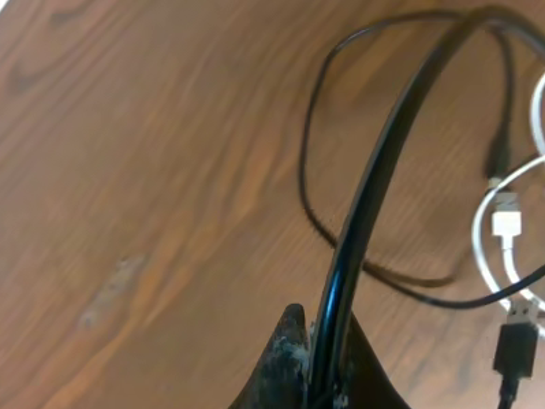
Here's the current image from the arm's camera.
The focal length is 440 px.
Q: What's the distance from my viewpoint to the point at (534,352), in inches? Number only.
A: 10
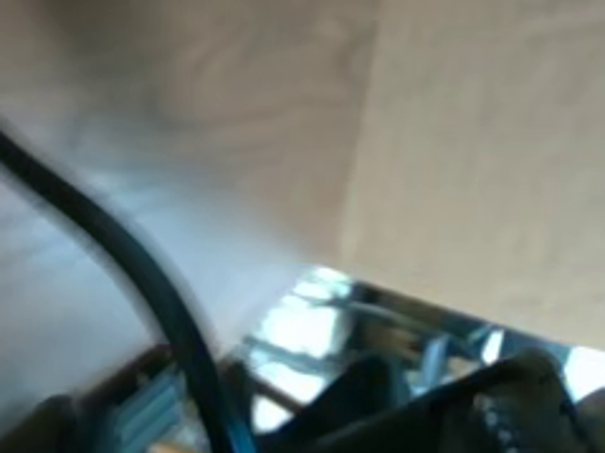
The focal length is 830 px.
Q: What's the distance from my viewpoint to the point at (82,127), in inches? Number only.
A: 17
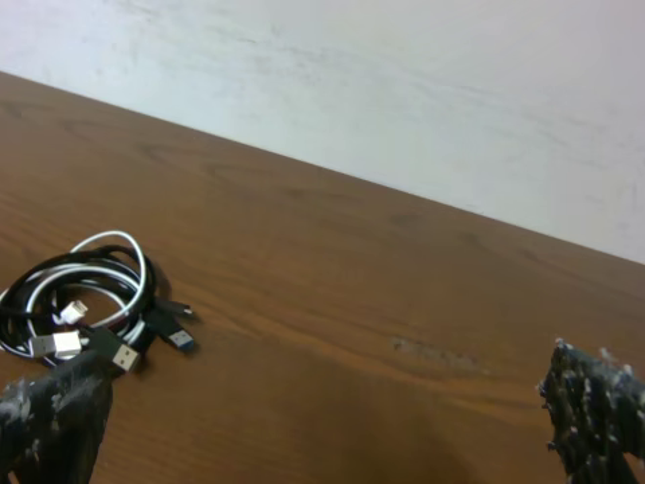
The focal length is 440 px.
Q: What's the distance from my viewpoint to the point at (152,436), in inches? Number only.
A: 10
